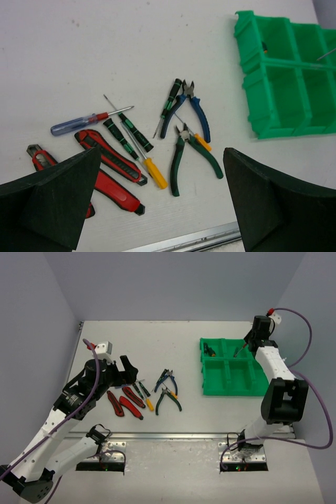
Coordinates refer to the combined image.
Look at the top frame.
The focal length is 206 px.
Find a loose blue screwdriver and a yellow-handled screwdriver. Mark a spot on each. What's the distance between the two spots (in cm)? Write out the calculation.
Loose blue screwdriver: pixel (74, 124), depth ≈ 36.7 cm
Yellow-handled screwdriver: pixel (155, 173), depth ≈ 40.0 cm
Difference in the image plane ≈ 17.2 cm
Depth difference = 40.0 - 36.7 = 3.3 cm
Total distance = √(difference in the image plane² + depth difference²) = √(17.2² + 3.3²) = 17.5 cm
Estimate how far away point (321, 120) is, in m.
0.566
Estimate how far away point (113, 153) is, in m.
0.380
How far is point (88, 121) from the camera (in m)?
0.378
